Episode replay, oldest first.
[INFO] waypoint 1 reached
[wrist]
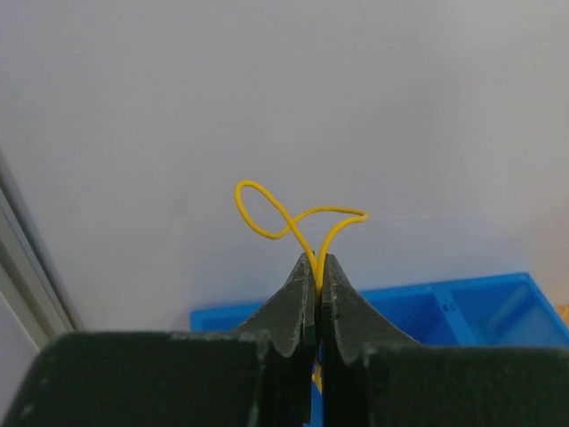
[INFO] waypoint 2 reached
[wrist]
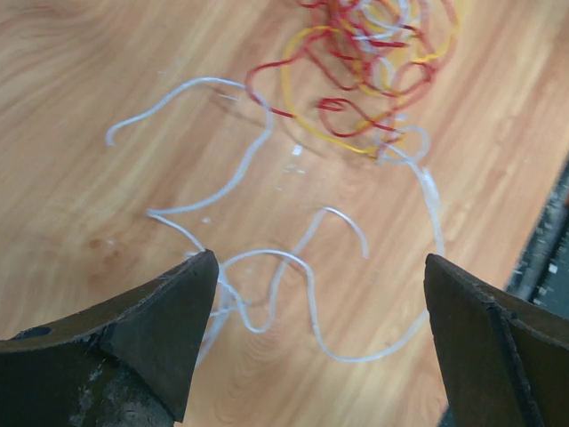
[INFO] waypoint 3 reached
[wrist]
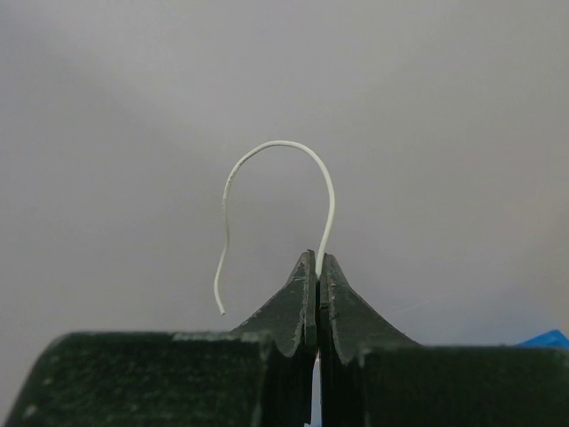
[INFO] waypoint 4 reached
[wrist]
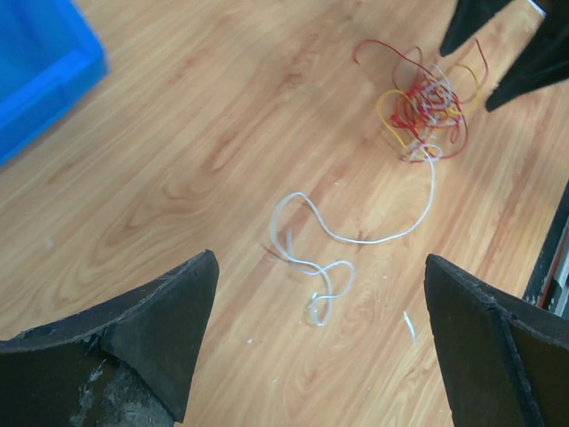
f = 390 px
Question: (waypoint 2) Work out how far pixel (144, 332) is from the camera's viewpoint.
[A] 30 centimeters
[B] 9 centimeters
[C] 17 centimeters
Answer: [B] 9 centimeters

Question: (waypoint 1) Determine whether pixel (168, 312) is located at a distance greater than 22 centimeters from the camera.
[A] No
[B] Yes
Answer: [B] Yes

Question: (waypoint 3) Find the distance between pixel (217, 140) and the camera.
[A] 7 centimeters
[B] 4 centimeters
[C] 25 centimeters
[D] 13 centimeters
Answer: [C] 25 centimeters

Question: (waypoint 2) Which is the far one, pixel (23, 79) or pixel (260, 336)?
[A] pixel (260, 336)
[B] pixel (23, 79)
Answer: [A] pixel (260, 336)

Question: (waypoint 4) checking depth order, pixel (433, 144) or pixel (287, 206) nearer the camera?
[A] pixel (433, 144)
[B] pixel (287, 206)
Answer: [B] pixel (287, 206)

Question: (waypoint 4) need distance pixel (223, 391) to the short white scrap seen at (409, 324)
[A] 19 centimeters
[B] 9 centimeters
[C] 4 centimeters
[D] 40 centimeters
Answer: [A] 19 centimeters

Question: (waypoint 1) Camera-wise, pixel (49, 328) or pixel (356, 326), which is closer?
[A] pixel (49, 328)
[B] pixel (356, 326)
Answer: [B] pixel (356, 326)

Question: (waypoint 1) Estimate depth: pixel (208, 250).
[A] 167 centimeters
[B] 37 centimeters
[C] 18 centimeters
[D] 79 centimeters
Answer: [B] 37 centimeters

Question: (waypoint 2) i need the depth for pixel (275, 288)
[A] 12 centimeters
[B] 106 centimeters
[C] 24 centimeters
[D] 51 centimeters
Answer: [C] 24 centimeters

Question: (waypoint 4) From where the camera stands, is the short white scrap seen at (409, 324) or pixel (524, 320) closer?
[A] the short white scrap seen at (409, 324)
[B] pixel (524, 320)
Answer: [B] pixel (524, 320)

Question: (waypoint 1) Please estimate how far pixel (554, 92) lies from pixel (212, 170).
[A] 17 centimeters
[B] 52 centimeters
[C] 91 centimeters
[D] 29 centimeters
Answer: [D] 29 centimeters

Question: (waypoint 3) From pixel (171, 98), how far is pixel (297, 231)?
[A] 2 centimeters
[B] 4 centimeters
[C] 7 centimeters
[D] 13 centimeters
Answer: [D] 13 centimeters

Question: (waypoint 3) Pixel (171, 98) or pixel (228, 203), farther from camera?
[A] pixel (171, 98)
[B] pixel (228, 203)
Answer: [B] pixel (228, 203)

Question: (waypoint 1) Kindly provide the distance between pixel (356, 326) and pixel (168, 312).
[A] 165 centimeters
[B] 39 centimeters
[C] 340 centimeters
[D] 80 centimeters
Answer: [B] 39 centimeters

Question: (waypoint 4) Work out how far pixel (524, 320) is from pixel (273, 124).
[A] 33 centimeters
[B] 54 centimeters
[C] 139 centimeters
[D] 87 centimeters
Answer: [A] 33 centimeters

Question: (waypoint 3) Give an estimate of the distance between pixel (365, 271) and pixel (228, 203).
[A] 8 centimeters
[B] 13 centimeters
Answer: [B] 13 centimeters

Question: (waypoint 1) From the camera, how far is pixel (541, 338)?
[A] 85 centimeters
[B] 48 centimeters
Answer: [B] 48 centimeters

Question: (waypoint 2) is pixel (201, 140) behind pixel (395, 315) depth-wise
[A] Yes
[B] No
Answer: [B] No

